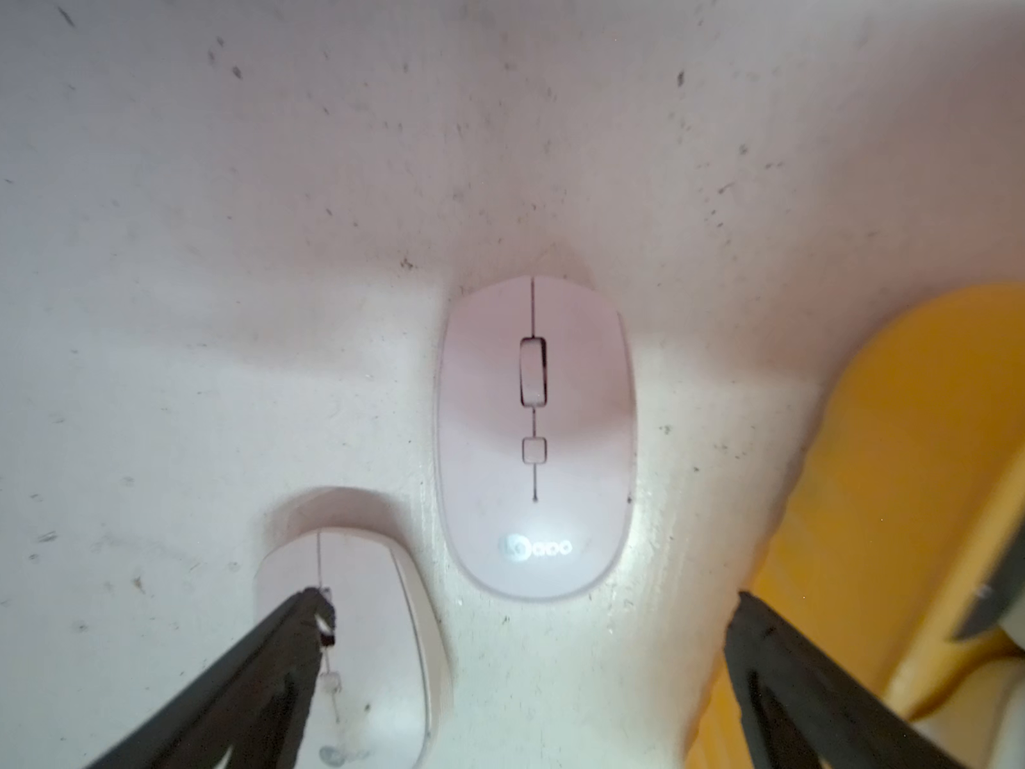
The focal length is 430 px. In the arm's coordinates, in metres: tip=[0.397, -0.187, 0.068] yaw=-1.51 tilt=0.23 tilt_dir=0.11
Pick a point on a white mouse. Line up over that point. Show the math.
White mouse: pixel (380, 700)
Spot straight below the gripper: (521, 544)
Error right in the picture ≈ -0.047 m
Error up in the picture ≈ -0.057 m
Picture right, in the arm's axes = (cos(yaw), sin(yaw)) = (cos(-1.51), sin(-1.51)) = (0.061, -0.998)
Picture up, in the arm's axes = (-sin(yaw), cos(yaw)) = (0.998, 0.061)
Move = error right · picture right + error up · picture up = -0.047 · (0.061, -0.998) + (-0.057) · (0.998, 0.061) = (-0.060, 0.043) m
Goal = tip + move = (0.397, -0.187) + (-0.060, 0.043) = (0.337, -0.144) m
Length of the move = √((-0.060)² + 0.043²) = 0.074 m
Lined up before moving (within 0.02 m)? 0.074 ≥ 0.02, so no
